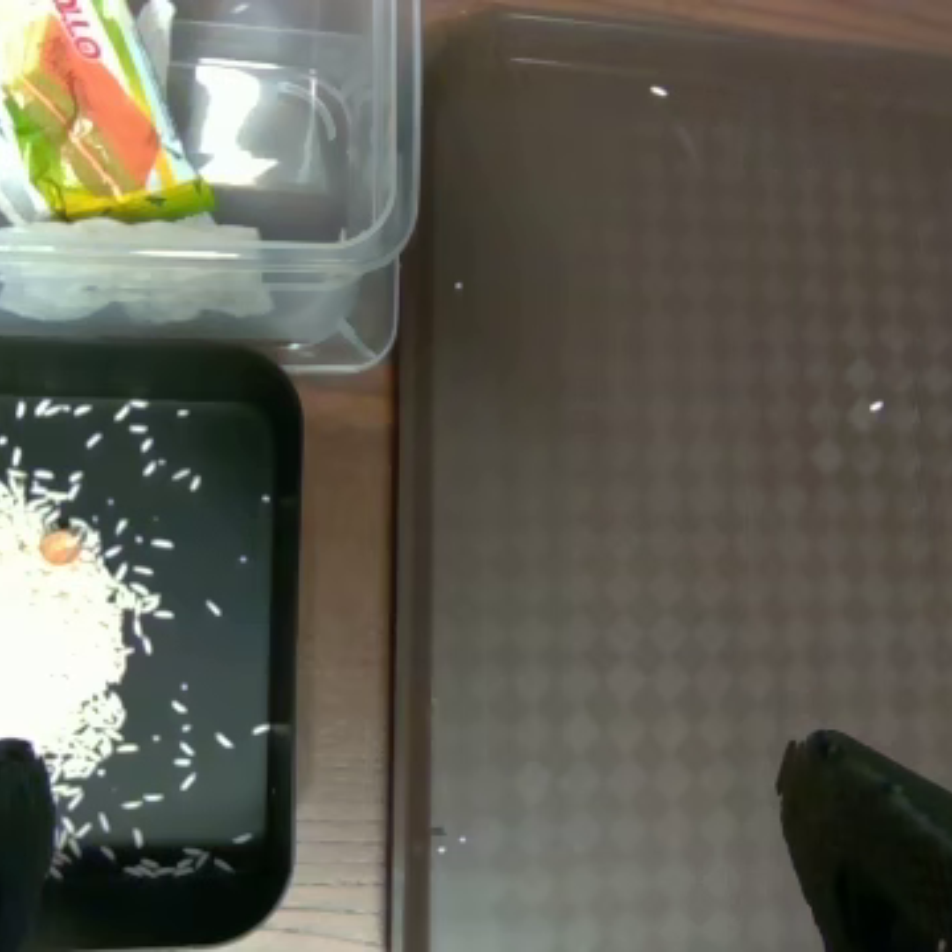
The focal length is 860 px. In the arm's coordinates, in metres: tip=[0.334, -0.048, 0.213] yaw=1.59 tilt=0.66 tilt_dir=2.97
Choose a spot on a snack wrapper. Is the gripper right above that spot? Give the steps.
Snack wrapper: pixel (43, 56)
Going straight down, the gripper lands at: (317, 684)
Gap right in the picture ≈ -0.090 m
Gap up in the picture ≈ 0.182 m
Picture right, in the arm's axes = (cos(yaw), sin(yaw)) = (cos(1.59), sin(1.59)) = (-0.019, 1.000)
Picture up, in the arm's axes = (-sin(yaw), cos(yaw)) = (-1.000, -0.019)
Move = gap right · picture right + gap up · picture up = -0.090 · (-0.019, 1.000) + 0.182 · (-1.000, -0.019) = (-0.180, -0.093) m
New position = tip + move = (0.334, -0.048) + (-0.180, -0.093) = (0.154, -0.141) m
Length of the move = √((-0.180)² + (-0.093)²) = 0.203 m
Lined up (within 0.02 m)? 0.203 ≥ 0.02, so no
